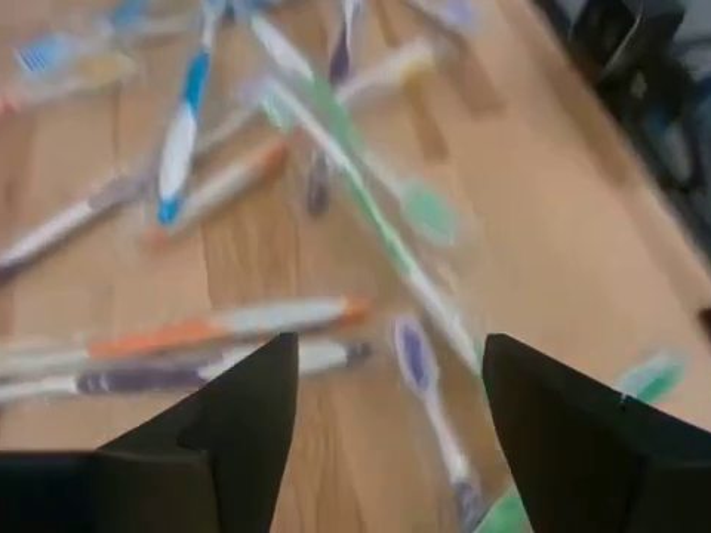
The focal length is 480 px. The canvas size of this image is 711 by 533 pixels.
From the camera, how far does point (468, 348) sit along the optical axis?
0.194m

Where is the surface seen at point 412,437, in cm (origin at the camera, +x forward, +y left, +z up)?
(18.7, -2.2, -6.7)

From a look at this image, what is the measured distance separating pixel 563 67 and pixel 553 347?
185 mm

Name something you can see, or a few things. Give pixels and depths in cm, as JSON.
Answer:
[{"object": "purple toothbrush", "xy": [430, 400], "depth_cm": 19.3}]

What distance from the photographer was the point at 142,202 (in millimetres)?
240

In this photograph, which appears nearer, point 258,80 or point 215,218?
point 215,218

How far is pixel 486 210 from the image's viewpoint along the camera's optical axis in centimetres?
24.0

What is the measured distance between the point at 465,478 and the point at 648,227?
15.5 cm

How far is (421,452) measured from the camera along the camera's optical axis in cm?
18.4

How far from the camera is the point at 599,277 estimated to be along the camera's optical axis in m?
0.222

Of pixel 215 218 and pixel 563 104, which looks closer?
pixel 215 218

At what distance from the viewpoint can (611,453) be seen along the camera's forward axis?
0.064 m

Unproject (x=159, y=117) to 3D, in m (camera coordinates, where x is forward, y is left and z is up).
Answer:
(0.270, 0.111, 0.084)

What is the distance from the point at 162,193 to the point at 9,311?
0.085 meters

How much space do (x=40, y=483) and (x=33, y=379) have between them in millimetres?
195

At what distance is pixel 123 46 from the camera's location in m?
0.300

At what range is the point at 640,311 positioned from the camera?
0.214m
